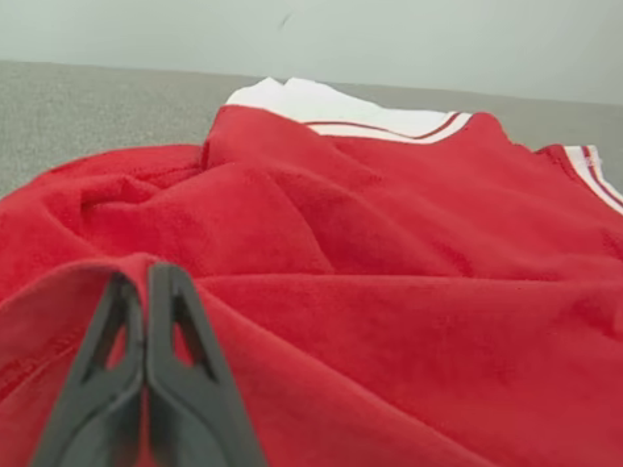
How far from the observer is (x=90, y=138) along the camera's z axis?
30.7 centimetres

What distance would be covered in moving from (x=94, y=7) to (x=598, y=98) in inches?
23.70

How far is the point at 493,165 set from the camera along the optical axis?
0.40 m

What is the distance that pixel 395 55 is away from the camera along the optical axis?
70.1 centimetres

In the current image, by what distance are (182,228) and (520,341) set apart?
122 mm

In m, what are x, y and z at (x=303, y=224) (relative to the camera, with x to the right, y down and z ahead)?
(-0.003, -0.003, 0.234)

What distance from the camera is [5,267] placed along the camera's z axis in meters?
0.17

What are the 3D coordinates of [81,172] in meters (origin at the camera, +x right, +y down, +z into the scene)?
(-0.089, -0.024, 0.241)

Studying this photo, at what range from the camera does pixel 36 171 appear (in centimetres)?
26.9

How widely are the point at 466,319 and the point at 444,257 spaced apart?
0.149ft

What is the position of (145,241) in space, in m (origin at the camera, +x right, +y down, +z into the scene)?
(-0.054, 0.003, 0.208)

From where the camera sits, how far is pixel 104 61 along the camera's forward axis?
1.846 ft

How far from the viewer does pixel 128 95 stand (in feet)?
1.21

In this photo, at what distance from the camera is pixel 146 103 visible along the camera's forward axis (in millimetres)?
364

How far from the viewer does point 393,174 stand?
33.6 centimetres
